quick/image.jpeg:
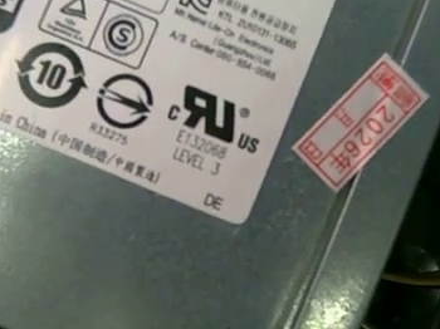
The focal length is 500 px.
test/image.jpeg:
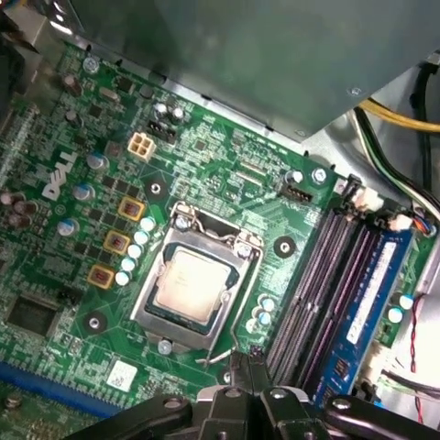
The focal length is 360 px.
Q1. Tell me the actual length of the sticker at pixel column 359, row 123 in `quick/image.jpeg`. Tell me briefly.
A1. It comes to about 15 millimetres.

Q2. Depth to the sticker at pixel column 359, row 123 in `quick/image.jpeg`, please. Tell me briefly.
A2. The sticker at pixel column 359, row 123 in `quick/image.jpeg` sits about 54 millimetres away.

